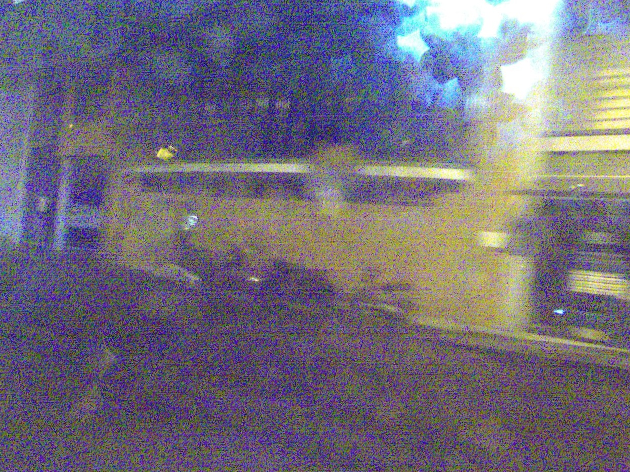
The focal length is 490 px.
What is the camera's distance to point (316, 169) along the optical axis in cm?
1189

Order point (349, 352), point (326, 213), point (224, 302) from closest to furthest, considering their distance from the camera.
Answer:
point (349, 352)
point (224, 302)
point (326, 213)

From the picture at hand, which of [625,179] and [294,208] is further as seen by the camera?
[294,208]

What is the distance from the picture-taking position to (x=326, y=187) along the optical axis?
500 inches

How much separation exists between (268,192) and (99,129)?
900cm

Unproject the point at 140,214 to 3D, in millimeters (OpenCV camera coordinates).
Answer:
(-5904, -693, 17131)

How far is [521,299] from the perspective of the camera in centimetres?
968

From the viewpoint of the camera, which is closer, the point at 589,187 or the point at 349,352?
the point at 349,352

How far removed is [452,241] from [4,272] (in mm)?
10641

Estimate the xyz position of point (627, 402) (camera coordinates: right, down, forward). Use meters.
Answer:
(3.99, 2.05, 5.97)

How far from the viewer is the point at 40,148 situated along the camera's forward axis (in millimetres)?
22977

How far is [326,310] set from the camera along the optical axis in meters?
11.5

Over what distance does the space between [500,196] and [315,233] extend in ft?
15.6

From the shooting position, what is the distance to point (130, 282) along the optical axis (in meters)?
13.2

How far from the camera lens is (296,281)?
12.0m

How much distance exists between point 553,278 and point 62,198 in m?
18.5

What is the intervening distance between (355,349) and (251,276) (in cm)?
604

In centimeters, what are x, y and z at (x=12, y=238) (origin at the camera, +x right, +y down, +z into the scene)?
(-1527, 19, 2580)

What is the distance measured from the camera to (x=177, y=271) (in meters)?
14.3

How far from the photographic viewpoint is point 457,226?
1059cm

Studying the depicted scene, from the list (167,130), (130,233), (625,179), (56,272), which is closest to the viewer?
(625,179)

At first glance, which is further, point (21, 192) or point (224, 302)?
point (21, 192)

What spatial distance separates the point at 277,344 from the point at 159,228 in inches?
424
